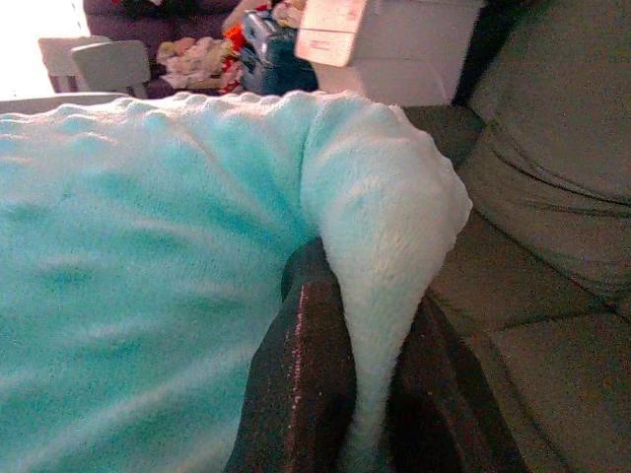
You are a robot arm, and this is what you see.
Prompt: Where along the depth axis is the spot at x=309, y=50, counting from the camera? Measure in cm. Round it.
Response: 126

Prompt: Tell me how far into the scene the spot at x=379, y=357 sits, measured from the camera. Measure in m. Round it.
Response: 0.06

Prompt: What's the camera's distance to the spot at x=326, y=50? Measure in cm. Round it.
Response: 116

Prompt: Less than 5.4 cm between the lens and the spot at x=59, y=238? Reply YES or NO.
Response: NO

